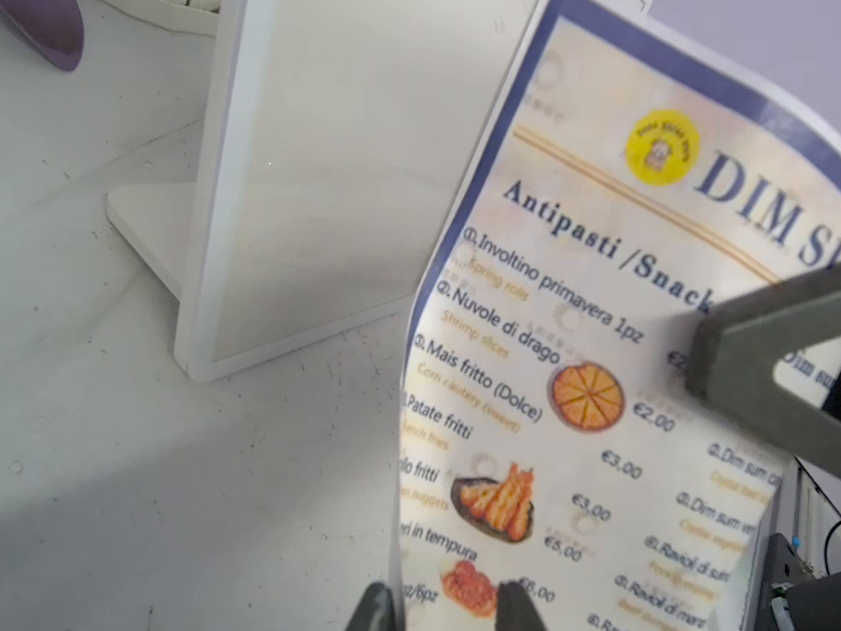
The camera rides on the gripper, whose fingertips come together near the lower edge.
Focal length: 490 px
Measured from the fingertips, the menus at [661, 185] is 3 inches away.
